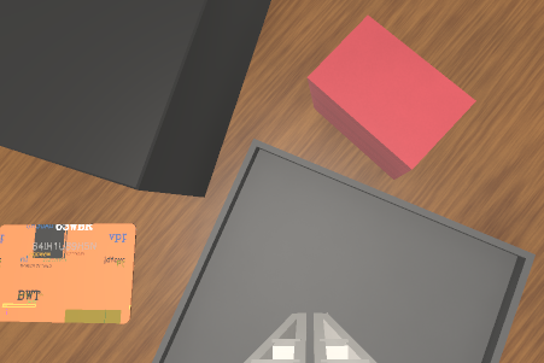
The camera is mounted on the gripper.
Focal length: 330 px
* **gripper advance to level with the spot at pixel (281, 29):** 4.1 inches.
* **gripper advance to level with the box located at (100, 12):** 1.6 inches.
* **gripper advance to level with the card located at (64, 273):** 3.1 inches.
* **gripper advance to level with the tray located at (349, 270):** 2.5 inches.
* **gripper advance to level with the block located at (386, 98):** 1.7 inches.
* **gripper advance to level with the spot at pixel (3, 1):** 1.8 inches.
